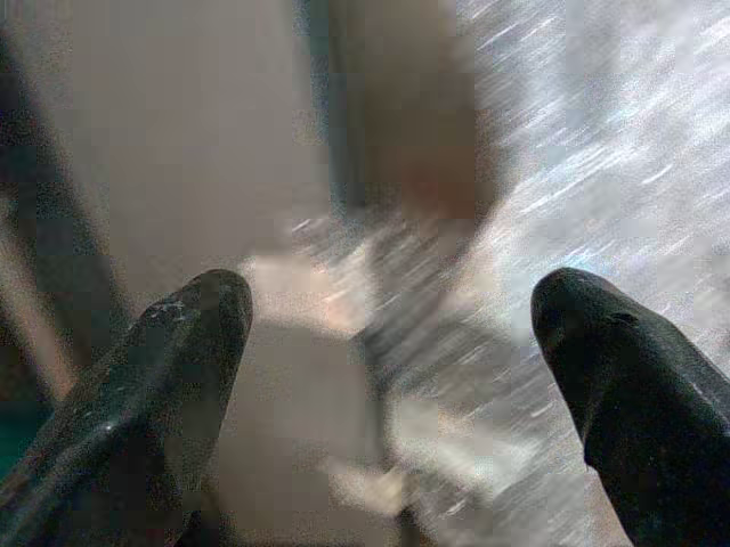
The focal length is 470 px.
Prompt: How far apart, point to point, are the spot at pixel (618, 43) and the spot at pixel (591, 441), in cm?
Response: 10.8 cm or so.

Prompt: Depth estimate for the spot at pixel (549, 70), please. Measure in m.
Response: Around 0.127 m.

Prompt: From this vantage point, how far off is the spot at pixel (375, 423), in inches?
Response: That's 9.7 in.

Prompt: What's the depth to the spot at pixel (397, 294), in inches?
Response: Depth: 7.4 in.

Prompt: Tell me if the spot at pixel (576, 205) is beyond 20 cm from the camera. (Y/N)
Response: N

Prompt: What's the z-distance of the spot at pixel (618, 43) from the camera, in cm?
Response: About 12.7 cm.

